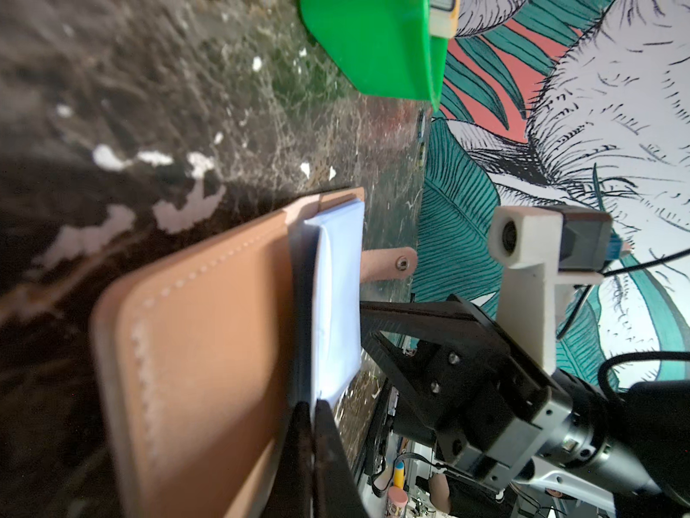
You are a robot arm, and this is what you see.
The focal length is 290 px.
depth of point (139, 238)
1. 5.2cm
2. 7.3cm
1.
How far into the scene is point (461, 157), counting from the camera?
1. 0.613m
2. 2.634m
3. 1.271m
1.
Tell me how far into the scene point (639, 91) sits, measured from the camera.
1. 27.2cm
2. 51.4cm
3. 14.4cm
2.
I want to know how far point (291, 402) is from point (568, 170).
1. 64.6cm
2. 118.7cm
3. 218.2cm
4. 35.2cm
1.
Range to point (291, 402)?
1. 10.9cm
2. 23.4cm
1.
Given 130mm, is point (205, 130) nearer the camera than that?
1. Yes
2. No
1.
